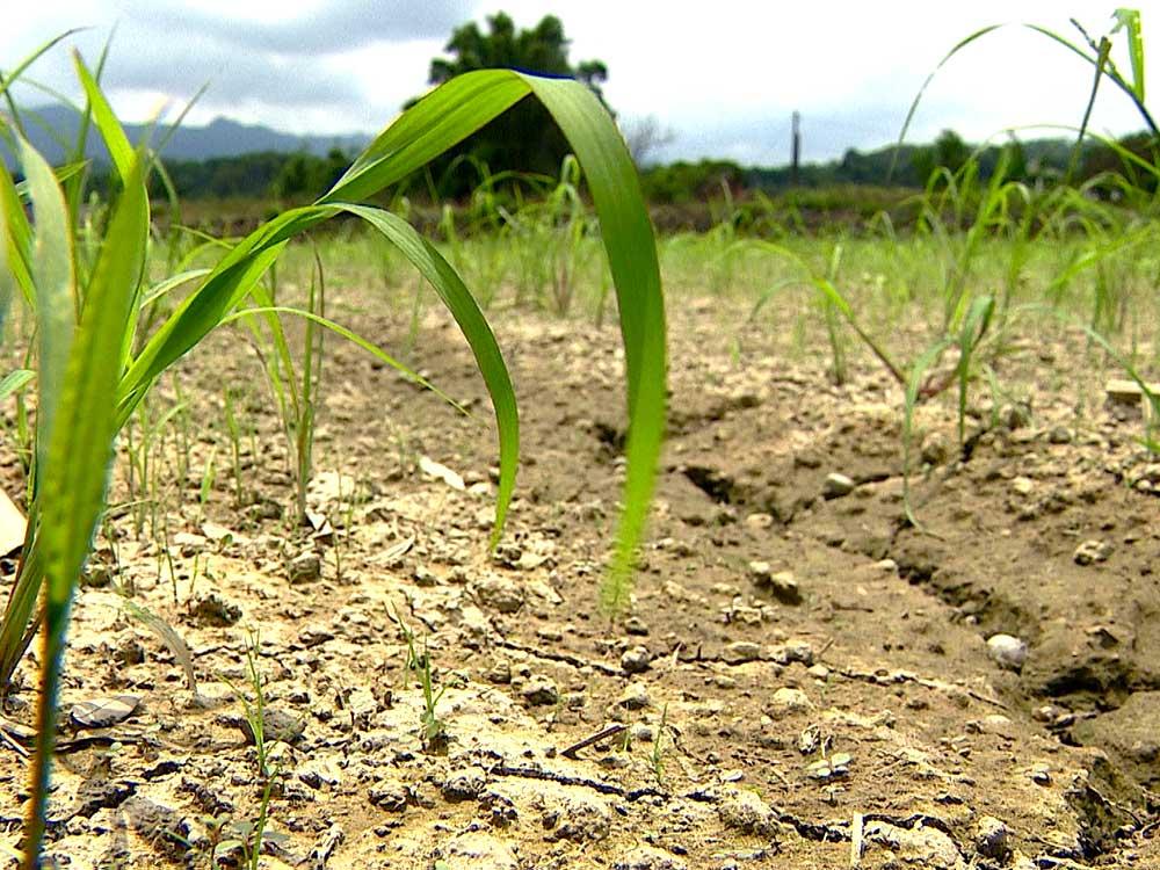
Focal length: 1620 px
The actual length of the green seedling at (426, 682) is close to 2.1 in.
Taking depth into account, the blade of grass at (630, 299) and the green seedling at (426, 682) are 8.7 in apart.
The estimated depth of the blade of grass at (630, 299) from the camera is 14.7 in.
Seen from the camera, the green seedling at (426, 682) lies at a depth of 21.7 in.
